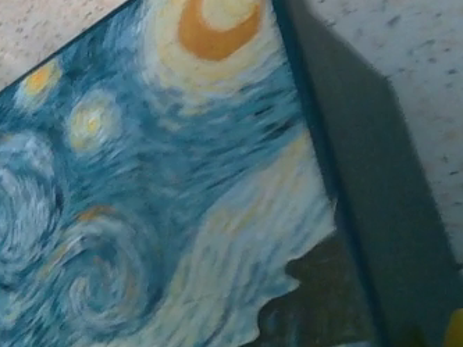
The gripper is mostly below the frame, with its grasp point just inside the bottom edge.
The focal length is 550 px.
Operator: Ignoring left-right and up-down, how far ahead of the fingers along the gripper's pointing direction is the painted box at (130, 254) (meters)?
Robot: 0.014 meters
